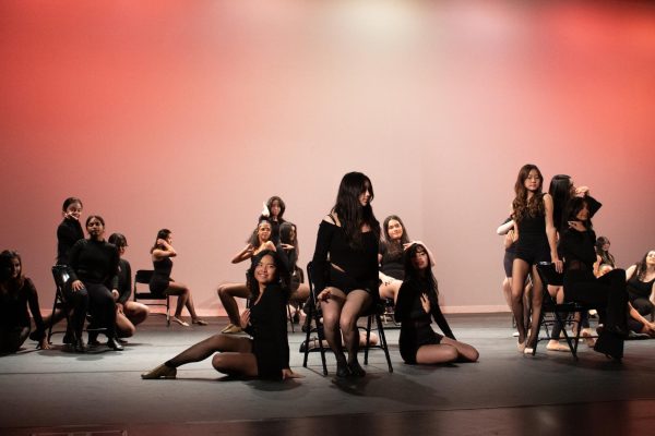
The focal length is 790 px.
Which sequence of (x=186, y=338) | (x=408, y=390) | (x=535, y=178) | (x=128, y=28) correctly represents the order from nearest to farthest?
(x=408, y=390) < (x=535, y=178) < (x=186, y=338) < (x=128, y=28)

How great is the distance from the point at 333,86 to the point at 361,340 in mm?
4810

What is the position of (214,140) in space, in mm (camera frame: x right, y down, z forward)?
(-1386, -957, 9703)

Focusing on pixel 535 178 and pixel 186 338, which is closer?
pixel 535 178

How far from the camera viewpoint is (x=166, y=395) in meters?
4.16

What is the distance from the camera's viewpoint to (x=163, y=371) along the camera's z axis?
185 inches

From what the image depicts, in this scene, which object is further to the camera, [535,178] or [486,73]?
[486,73]

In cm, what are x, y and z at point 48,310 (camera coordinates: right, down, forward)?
(-320, 106, 909)

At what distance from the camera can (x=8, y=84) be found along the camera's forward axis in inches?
362

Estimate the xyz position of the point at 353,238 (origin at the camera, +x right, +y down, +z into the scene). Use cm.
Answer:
(16, 12, 487)

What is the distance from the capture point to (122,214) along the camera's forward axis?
9.40m

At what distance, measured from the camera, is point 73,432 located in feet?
10.7

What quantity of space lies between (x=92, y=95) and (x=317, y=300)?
559cm

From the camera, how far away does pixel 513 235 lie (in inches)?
272

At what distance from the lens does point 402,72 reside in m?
10.3

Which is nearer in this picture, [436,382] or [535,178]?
[436,382]

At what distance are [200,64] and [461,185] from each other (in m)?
3.66

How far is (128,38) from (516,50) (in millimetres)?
5104

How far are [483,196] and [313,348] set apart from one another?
17.1ft

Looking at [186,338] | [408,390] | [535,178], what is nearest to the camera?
[408,390]

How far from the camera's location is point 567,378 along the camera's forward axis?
4688mm

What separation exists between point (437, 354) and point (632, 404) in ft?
5.40

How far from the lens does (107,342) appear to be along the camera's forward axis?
6.41 meters
